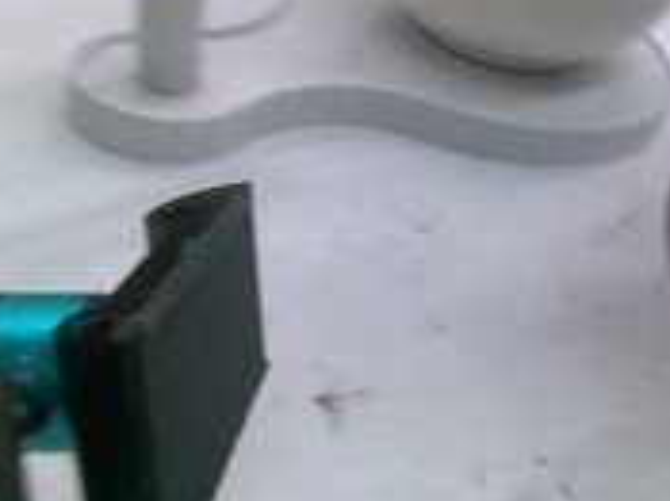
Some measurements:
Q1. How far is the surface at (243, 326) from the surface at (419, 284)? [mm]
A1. 142mm

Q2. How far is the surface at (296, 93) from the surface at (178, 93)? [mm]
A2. 39mm

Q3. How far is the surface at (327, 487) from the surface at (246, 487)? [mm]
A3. 17mm

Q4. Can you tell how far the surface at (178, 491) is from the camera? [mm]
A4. 80mm

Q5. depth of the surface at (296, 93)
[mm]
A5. 282mm

